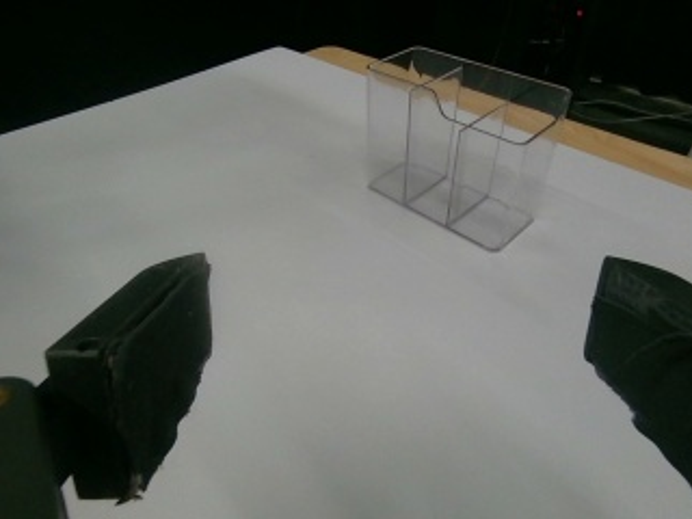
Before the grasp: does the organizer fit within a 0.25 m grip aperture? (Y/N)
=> Y
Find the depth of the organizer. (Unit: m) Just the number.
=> 0.287
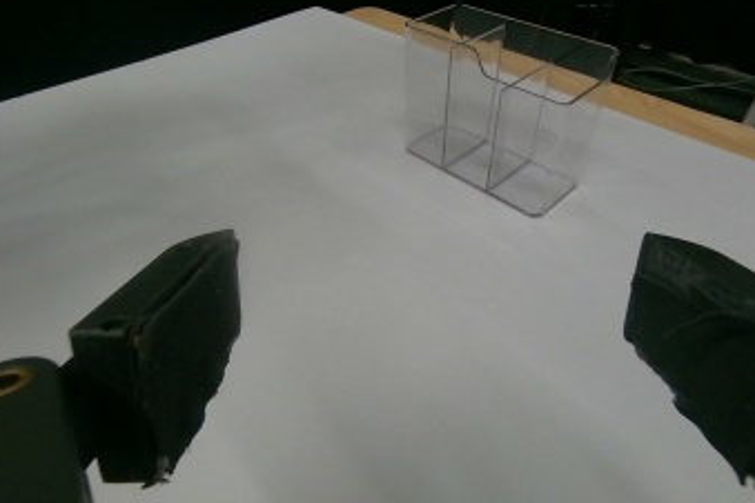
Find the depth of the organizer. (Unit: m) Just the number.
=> 0.303
